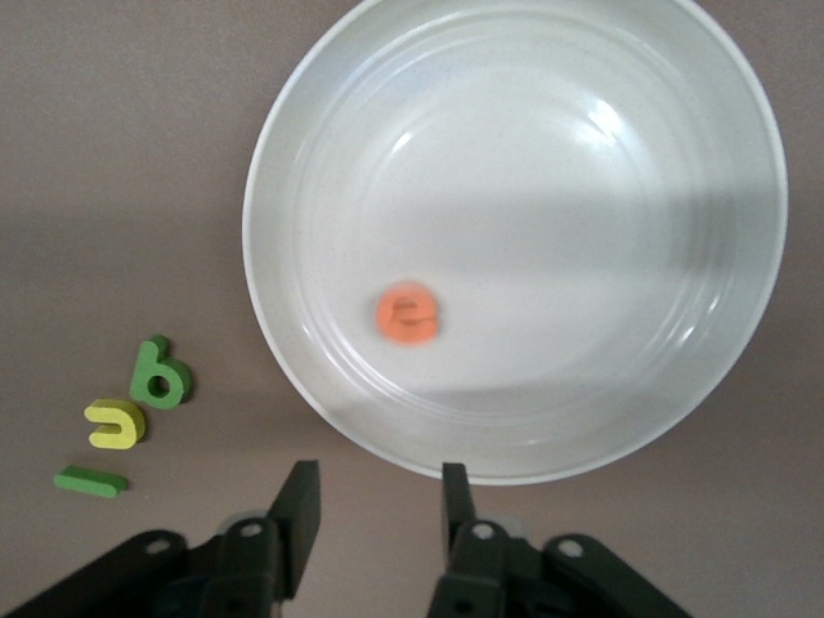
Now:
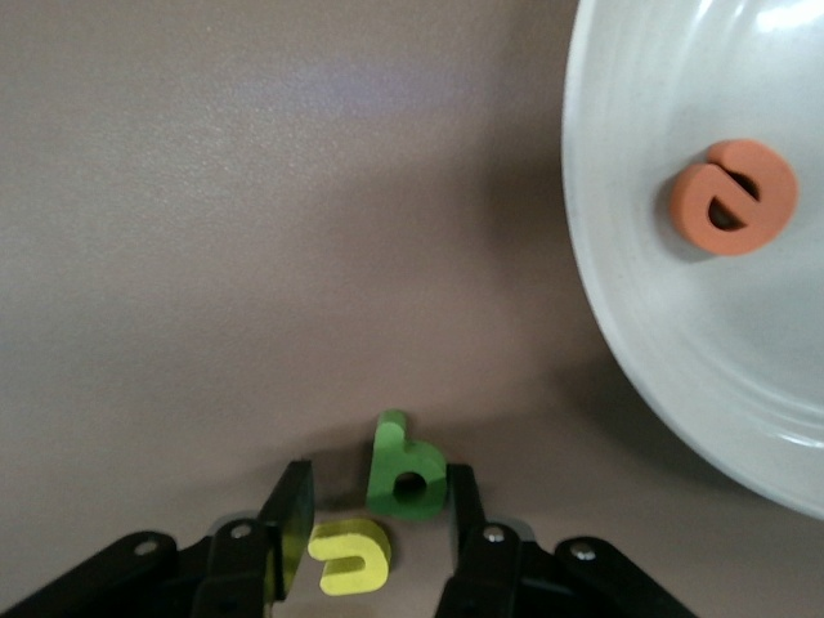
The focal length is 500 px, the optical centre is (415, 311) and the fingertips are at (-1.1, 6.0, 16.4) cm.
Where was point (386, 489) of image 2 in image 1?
[143, 384]
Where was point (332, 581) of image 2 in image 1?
[98, 437]
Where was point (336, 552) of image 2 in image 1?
[103, 419]
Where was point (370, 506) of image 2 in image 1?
[131, 393]
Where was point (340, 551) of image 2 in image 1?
[106, 418]
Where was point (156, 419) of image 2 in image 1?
out of view
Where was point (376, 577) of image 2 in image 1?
[128, 440]
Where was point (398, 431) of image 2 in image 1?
[154, 348]
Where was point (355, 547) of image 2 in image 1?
[117, 418]
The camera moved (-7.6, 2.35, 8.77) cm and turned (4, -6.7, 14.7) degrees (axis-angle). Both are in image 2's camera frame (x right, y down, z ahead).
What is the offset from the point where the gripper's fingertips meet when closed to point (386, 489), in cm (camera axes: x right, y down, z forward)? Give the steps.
Same point in image 1: (143, 384)
Lens distortion: small
Without the rotation = (143, 384) rotated by (-4, 6.7, -14.7) degrees = (240, 472)
Parallax in x = 240 − 386 = -146 px
Pixels from centre = 240 − 415 = -175 px
Depth = (focal length × move right − pixels from centre × move ahead) / parallax = (500 × (-7.6) − (-175) × 8.77) / (-146) = (-3800 − (-1534.75)) / (-146) = -2265.25 / (-146) = 15.5 cm
Right of the camera = (x − centre x) × depth / focal length = (386 − 415) × 15.5 / 500 = -0.9 cm
Down from the camera = (y − centre y) × depth / focal length = (489 − 311) × 15.5 / 500 = 5.5 cm
From the fingertips = (right, down, depth) − fingertips = (-0.9, 5.5, 15.5) − (-1.1, 6.0, 16.4) = (0.2, -0.5, -0.9) cm
Would the fingertips close on that exact spot? yes
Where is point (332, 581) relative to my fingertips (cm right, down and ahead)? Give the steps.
Same point in image 1: (98, 437)
Lens distortion: small
Without the rotation = (98, 437) rotated by (-4, 6.7, -14.7) degrees = (212, 533)
Parallax in x = 212 − 332 = -120 px
Pixels from centre = 212 − 415 = -203 px
Depth = (focal length × move right − pixels from centre × move ahead) / parallax = (500 × (-7.6) − (-203) × 8.77) / (-120) = (-3800 − (-1780.31)) / (-120) = -2019.69 / (-120) = 16.8 cm
Right of the camera = (x − centre x) × depth / focal length = (332 − 415) × 16.8 / 500 = -2.8 cm
Down from the camera = (y − centre y) × depth / focal length = (581 − 311) × 16.8 / 500 = 9.1 cm
From the fingertips = (right, down, depth) − fingertips = (-2.8, 9.1, 16.8) − (-1.1, 6.0, 16.4) = (-1.7, 3.1, 0.4) cm
Would the fingertips close on that exact spot? no
